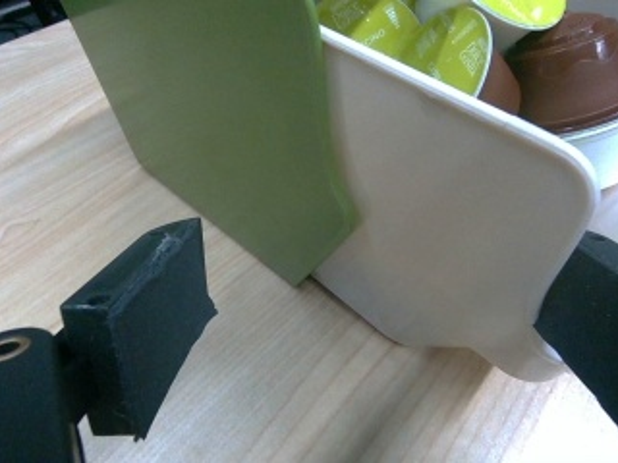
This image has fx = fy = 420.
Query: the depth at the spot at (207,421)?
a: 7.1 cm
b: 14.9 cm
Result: b
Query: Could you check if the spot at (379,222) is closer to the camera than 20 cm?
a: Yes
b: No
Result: a
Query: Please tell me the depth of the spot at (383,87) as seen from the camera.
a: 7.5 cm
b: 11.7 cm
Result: a
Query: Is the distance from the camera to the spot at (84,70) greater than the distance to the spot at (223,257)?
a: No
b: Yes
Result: b
